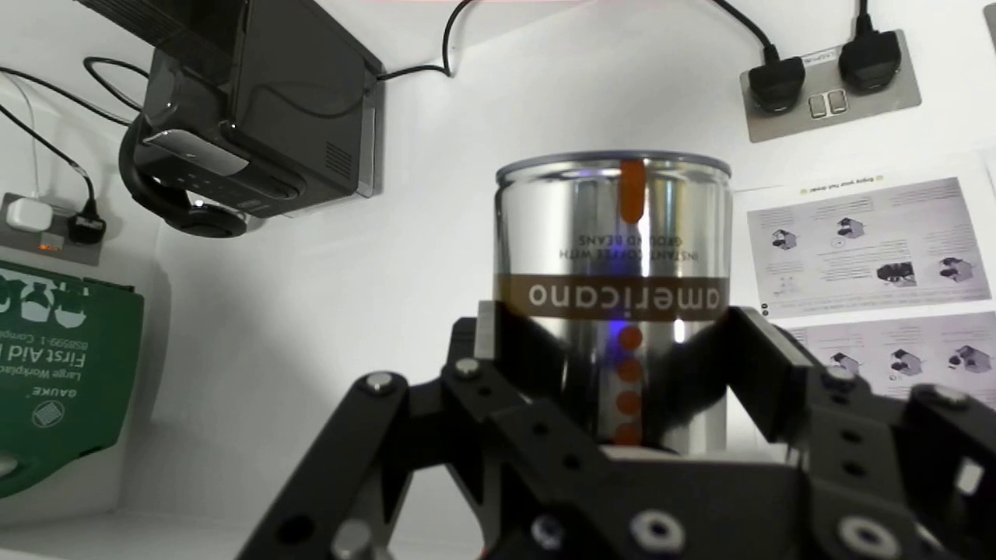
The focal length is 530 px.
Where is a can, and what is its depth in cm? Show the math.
Pixel: (610, 216)
Endpoints: (495, 299), (728, 303)
Size in pixels = √((728 − 495)² + (303 − 299)²) = 233 px
True size ≈ 6.6 cm
Depth = focal length × true size ÷ size in pixels = 530 × 6.6 ÷ 233 = 15.0 cm
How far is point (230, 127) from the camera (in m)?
0.550
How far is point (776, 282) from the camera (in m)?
0.522
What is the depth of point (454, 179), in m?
0.741
